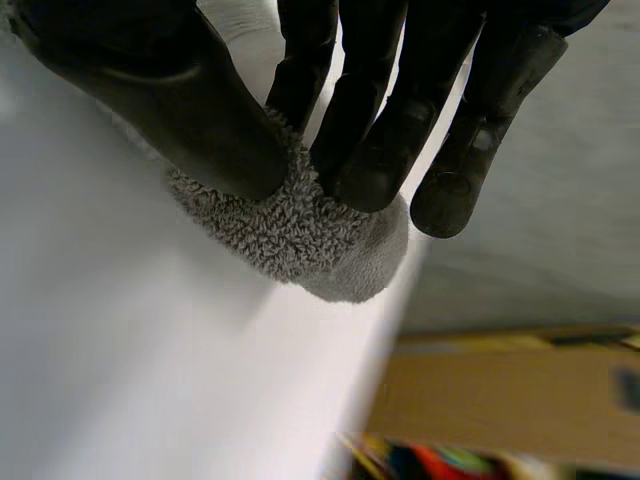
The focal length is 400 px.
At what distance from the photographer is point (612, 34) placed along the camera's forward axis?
0.53m
